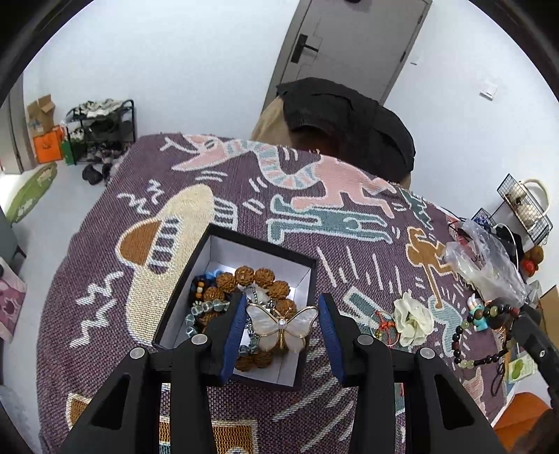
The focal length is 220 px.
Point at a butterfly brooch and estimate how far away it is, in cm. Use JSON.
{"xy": [272, 330], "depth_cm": 10.9}
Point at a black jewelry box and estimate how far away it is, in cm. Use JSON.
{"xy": [226, 249], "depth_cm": 19.6}
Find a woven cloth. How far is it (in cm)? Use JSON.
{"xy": [375, 238], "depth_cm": 33.3}
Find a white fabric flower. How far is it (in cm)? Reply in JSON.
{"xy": [414, 320], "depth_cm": 23.1}
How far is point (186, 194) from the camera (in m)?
0.277
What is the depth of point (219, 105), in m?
1.305
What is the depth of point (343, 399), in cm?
16.7
